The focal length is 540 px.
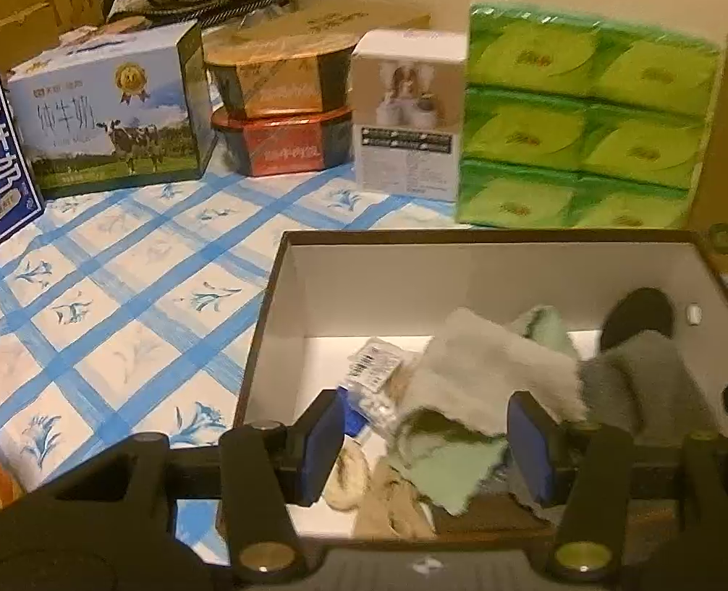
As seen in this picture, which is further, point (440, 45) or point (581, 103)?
point (440, 45)

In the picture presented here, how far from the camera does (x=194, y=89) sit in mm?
679

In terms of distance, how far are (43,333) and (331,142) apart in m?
0.434

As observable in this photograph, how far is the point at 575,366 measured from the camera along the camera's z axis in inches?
12.97

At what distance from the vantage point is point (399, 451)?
1.186 feet

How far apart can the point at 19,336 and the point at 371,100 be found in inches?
19.08

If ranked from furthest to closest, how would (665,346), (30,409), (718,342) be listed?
(30,409), (718,342), (665,346)

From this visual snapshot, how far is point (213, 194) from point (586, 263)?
491 millimetres

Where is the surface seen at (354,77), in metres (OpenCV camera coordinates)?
(-0.014, -0.249, 0.584)

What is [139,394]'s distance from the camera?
0.450 meters

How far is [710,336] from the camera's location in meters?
0.368

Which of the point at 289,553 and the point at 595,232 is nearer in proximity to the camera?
the point at 289,553

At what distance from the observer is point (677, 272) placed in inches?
16.25

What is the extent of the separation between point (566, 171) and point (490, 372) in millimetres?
286

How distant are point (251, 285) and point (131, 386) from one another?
166mm

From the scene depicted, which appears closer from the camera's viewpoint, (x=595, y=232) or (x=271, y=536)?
(x=271, y=536)

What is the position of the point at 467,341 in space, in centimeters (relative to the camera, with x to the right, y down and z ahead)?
(7.6, 3.4, 39.4)

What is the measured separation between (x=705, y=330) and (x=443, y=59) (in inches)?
15.08

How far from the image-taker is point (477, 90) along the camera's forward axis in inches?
20.55

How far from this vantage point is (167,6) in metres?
1.108

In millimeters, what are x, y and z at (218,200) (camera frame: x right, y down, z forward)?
(-194, -122, 688)

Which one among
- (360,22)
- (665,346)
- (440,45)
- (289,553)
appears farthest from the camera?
(360,22)

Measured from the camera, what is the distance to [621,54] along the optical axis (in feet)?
1.485
